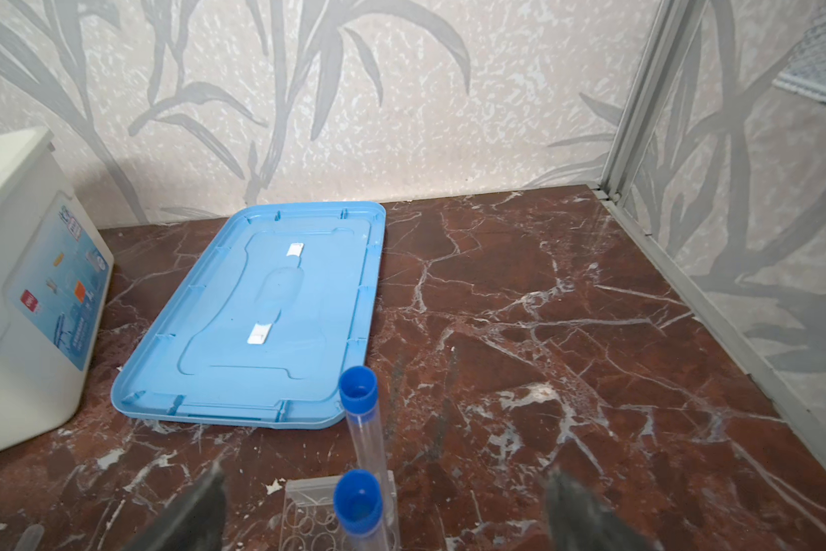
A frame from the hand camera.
### Depth relative to the camera, the blue lid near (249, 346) vs the blue cap near (359, 505): closer or farther? Answer in JSON.
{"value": "farther"}

### Assuming the blue cap near (359, 505) stays put, should the blue lid be carried down or up in the picture to reach it? Answer in JSON.
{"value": "down"}

### To be horizontally centred in the wrist-camera photo, does the blue lid need to move right or left? Answer in JSON.
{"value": "right"}

